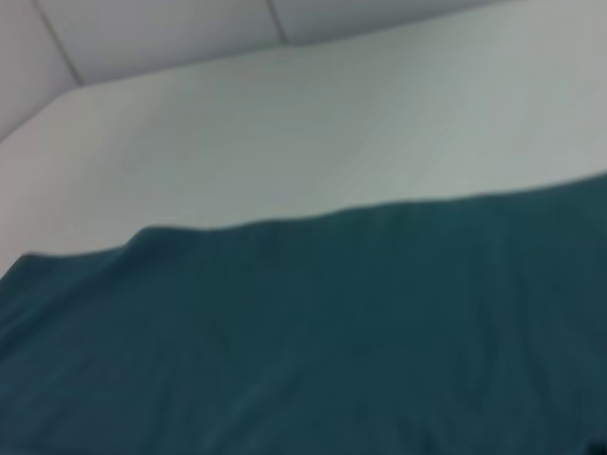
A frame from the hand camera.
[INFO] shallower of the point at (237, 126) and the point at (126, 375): The point at (126, 375).
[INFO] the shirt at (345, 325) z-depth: 0.434 meters.
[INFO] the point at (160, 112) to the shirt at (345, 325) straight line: 0.543 meters.
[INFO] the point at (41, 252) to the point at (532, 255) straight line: 0.450 meters.
